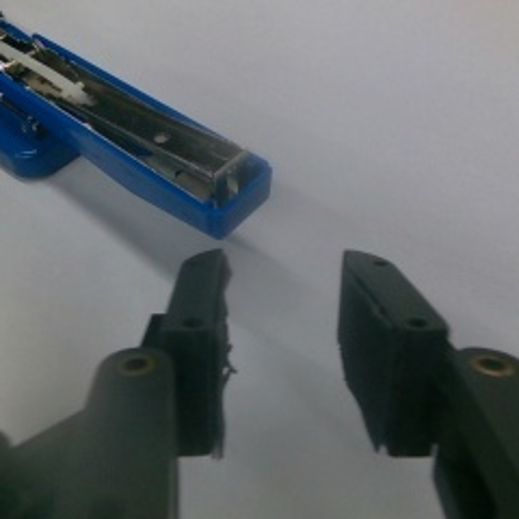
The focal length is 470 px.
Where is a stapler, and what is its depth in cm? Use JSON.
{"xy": [40, 109], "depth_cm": 15.4}
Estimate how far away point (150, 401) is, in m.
0.063
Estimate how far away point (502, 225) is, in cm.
16.3
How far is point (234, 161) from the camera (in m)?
0.126
